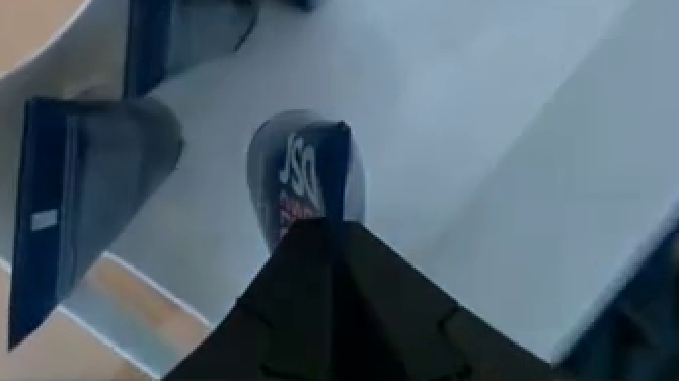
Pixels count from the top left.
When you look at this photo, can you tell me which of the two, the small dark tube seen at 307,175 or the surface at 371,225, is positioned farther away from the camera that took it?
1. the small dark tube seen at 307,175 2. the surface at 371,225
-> 2
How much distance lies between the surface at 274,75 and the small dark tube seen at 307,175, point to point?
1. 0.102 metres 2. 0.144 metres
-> 1
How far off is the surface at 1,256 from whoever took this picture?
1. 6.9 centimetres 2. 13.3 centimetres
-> 2
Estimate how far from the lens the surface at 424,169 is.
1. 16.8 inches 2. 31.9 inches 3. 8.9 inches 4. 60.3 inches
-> 3
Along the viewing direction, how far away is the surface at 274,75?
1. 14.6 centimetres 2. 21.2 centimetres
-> 2
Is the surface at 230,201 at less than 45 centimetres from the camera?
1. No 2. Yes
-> 2
